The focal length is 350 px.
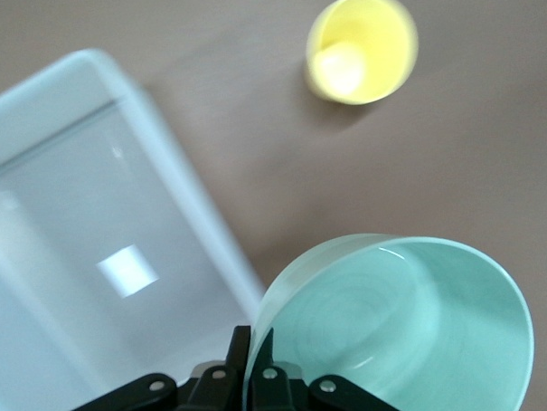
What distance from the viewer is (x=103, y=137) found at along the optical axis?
335 mm

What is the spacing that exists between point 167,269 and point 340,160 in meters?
0.21

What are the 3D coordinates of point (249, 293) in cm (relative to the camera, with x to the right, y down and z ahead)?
(-2.5, 9.5, 37.4)

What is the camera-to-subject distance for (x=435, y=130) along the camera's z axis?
14.09 inches

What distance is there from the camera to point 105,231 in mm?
353

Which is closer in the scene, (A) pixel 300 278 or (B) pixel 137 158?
(A) pixel 300 278

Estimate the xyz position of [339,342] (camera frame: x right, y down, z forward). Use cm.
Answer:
(3.5, 7.2, 18.3)

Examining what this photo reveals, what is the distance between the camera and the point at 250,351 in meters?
0.13

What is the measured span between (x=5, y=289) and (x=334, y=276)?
1.167 ft

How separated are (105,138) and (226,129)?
0.12 metres

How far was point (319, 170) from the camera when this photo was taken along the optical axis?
357 millimetres

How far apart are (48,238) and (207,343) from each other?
19.8cm

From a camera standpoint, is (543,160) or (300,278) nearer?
(300,278)

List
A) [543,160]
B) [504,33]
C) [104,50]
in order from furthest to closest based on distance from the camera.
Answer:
[543,160], [504,33], [104,50]

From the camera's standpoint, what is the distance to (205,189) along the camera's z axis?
0.35m

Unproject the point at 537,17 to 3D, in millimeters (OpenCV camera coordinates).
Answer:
(257, -183, 343)

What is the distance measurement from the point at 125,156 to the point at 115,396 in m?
0.28

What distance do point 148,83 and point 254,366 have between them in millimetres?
290

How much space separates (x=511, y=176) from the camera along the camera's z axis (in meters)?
0.37

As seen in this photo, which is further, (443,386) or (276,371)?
(443,386)

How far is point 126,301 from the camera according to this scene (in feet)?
1.21

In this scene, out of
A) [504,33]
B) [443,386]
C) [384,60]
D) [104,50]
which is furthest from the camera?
[504,33]

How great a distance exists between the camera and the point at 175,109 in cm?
33.6
